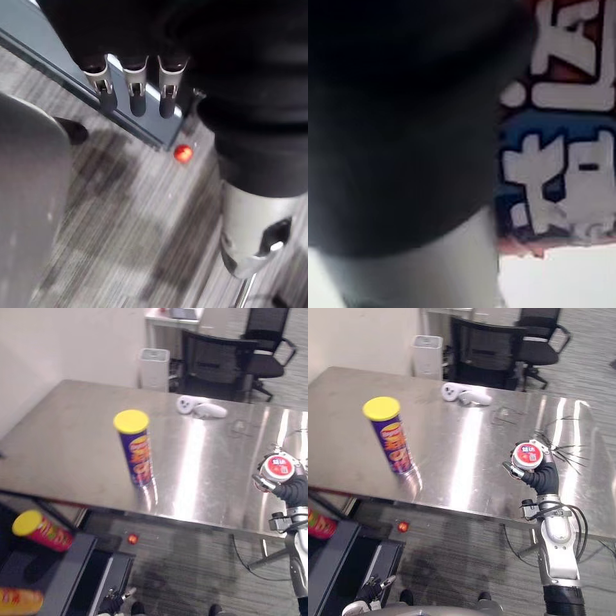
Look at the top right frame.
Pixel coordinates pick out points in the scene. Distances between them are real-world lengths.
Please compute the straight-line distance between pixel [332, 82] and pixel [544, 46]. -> 0.036 m
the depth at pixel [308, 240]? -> 0.076 m
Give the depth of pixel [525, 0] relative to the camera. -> 0.082 m
